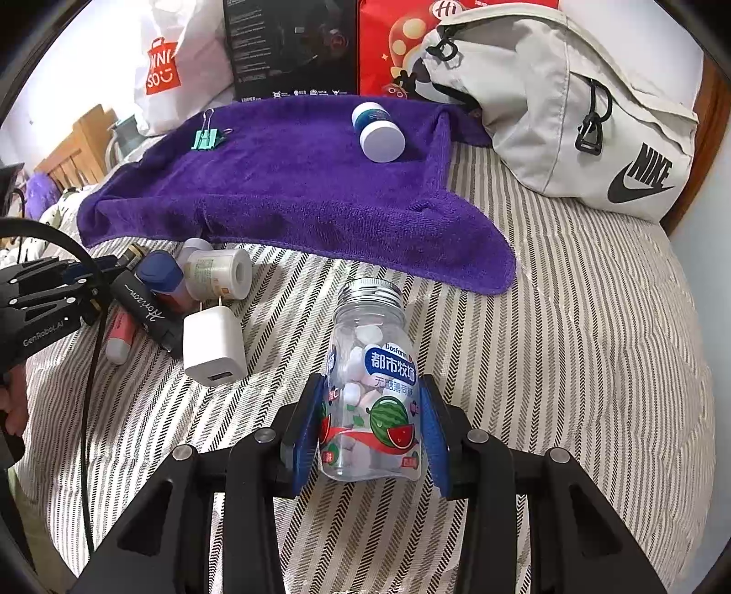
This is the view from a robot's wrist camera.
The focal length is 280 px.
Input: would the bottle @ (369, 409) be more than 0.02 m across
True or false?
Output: True.
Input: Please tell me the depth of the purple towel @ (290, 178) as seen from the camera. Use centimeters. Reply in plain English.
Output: The camera sees the purple towel @ (290, 178) at a depth of 20.3 cm.
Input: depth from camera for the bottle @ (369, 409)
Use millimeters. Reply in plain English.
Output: From where the picture was taken, the bottle @ (369, 409) is about 90 mm away.
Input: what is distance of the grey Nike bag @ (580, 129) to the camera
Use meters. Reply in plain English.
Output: The grey Nike bag @ (580, 129) is at a depth of 0.139 m.
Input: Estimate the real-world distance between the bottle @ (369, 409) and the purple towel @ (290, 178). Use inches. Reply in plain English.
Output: The segment joining the bottle @ (369, 409) and the purple towel @ (290, 178) has a length of 7.5 in.
